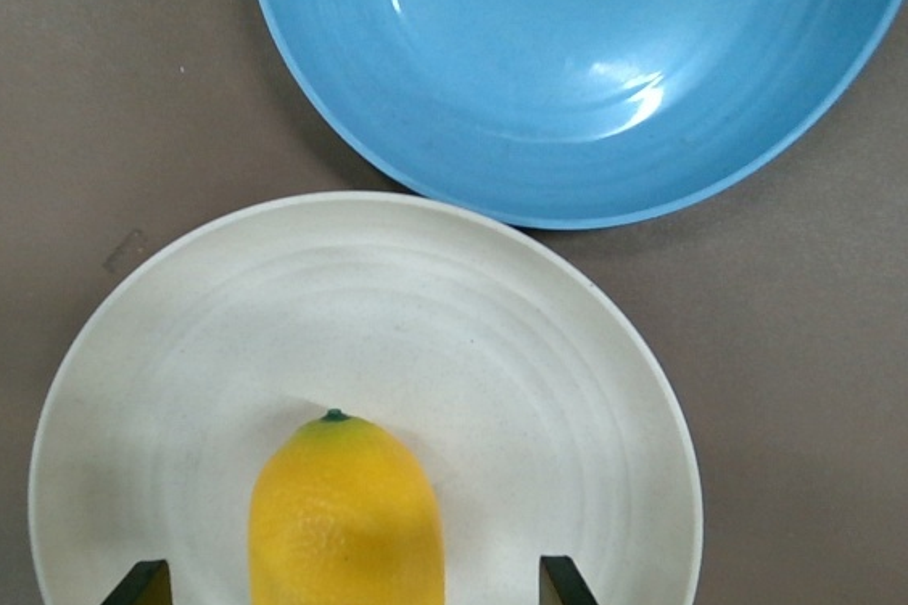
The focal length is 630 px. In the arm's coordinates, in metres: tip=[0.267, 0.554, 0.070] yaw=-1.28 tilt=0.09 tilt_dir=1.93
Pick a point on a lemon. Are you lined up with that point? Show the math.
Lemon: at (345, 512)
Spot straight below the gripper: (359, 556)
Error right in the image ≈ -0.004 m
Error up in the image ≈ 0.012 m
Image right, in the arm's axes = (cos(yaw), sin(yaw)) = (cos(-1.28), sin(-1.28)) = (0.287, -0.958)
Image up, in the arm's axes = (-sin(yaw), cos(yaw)) = (0.958, 0.287)
Move = error right * image right + error up * image up = -0.004 * (0.287, -0.958) + 0.012 * (0.958, 0.287) = (0.010, 0.007) m
Target = tip + move = (0.267, 0.554) + (0.010, 0.007) = (0.277, 0.561) m
Distance to move = sqrt(0.010^2 + 0.007^2) = 0.012 m
Lined up (within 0.02 m)? 0.012 < 0.02, so yes
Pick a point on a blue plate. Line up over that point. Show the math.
Blue plate: at (551, 90)
Spot straight below the gripper: (359, 556)
Error right in the image ≈ 0.060 m
Error up in the image ≈ 0.138 m
Image right, in the arm's axes = (cos(yaw), sin(yaw)) = (cos(-1.28), sin(-1.28)) = (0.287, -0.958)
Image up, in the arm's axes = (-sin(yaw), cos(yaw)) = (0.958, 0.287)
Move = error right * image right + error up * image up = 0.060 * (0.287, -0.958) + 0.138 * (0.958, 0.287) = (0.149, -0.018) m
Target = tip + move = (0.267, 0.554) + (0.149, -0.018) = (0.416, 0.536) m
Distance to move = sqrt(0.149^2 + (-0.018)^2) = 0.150 m
Lined up to begin with (within 0.02 m)? 0.150 >= 0.02, so no
